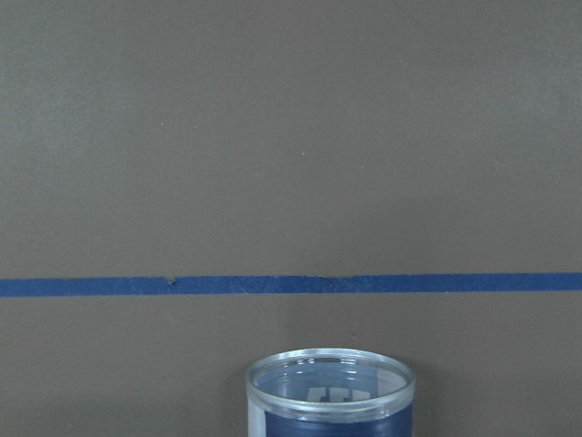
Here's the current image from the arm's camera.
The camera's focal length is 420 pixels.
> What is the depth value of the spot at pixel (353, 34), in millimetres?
Maybe 238 millimetres.
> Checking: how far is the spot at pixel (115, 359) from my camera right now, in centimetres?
The spot at pixel (115, 359) sits about 23.1 centimetres away.
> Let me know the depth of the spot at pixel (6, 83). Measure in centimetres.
The camera is 23.3 centimetres from the spot at pixel (6, 83).
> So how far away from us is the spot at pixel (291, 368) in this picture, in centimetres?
About 22.5 centimetres.
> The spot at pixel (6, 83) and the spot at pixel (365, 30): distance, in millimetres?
approx 202 millimetres
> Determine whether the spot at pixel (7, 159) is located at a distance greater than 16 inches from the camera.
no
